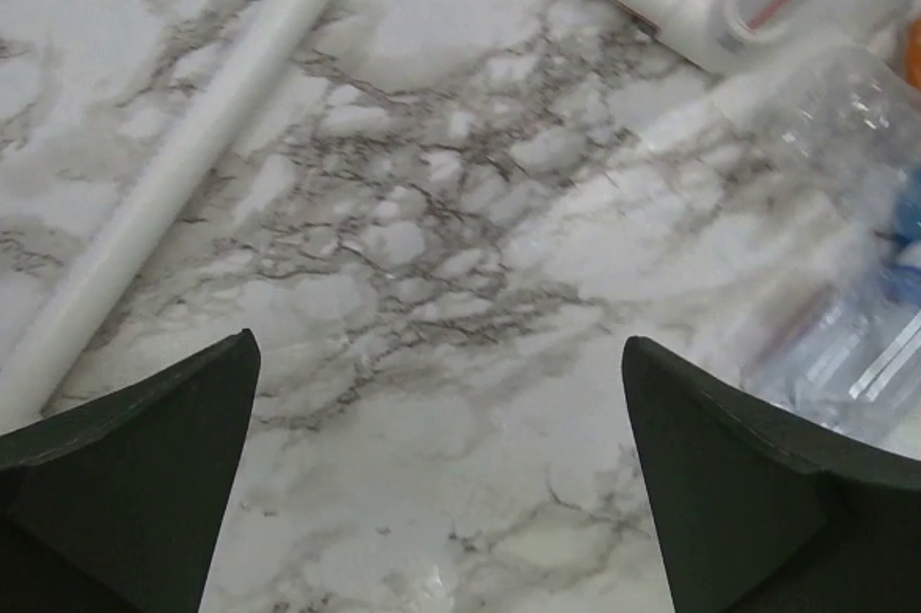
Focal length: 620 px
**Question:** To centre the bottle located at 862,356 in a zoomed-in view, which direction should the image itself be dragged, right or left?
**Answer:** left

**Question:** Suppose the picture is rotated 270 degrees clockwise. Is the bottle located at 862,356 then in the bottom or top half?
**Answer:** top

